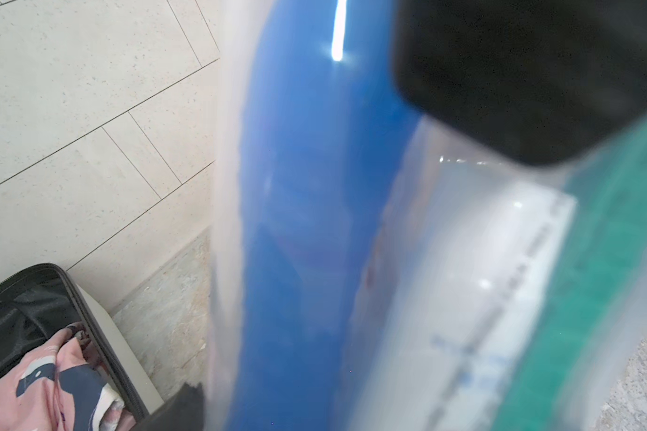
Test item: indicate whether the pink garment @ (43, 421) is located left or right of the gripper. Use a full sentence.

Compared with the jaws, the pink garment @ (43, 421) is off to the left.

Measure how far the pink garment @ (43, 421) sits above or below the gripper's centerline in the wrist view. Give it in cm. Use a full sentence.

To line the gripper up with the pink garment @ (43, 421) in its own frame, it must move 15 cm down.

Does the TCP fall short of the pink garment @ (43, 421) after 5 cm along its heading?

Yes.

